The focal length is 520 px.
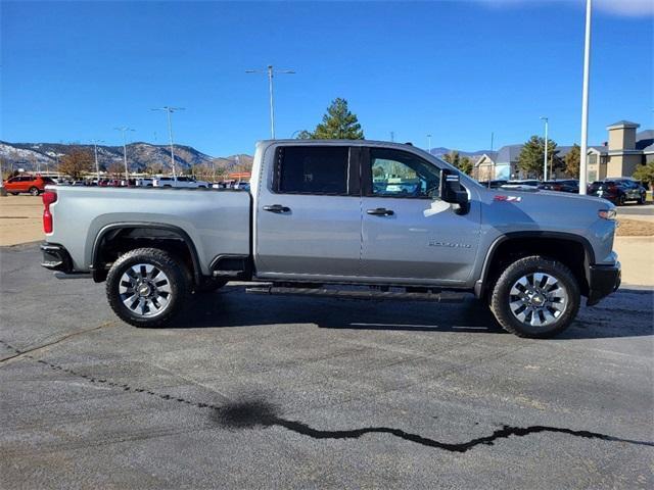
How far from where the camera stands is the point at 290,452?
3.24 metres

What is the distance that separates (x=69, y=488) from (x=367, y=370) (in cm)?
252

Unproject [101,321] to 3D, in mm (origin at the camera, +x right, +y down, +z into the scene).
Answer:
(-2686, 907, 6227)

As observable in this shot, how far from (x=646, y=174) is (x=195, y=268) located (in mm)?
53041

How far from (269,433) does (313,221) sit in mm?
2556

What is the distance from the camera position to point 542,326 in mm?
5508

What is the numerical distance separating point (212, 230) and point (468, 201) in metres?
2.74

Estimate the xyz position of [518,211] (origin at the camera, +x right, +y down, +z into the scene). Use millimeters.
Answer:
(1987, -344, 5418)

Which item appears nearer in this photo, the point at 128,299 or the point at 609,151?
the point at 128,299

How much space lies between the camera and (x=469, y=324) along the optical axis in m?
6.19

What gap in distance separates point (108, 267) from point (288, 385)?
2.87m

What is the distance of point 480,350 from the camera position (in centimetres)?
523

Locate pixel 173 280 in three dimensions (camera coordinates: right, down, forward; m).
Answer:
(-1.68, 0.39, 5.71)

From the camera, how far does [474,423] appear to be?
12.0ft

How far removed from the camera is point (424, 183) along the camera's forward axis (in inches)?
221

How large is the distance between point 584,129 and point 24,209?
2807 cm

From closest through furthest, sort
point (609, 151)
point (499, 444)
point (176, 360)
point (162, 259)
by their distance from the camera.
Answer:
1. point (499, 444)
2. point (176, 360)
3. point (162, 259)
4. point (609, 151)

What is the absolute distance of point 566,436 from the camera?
3.50m

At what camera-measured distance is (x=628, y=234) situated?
1539 cm

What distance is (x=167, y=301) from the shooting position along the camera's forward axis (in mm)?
5762

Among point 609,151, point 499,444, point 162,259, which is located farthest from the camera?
point 609,151

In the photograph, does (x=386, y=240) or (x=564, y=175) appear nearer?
(x=386, y=240)

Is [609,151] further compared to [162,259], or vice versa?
[609,151]
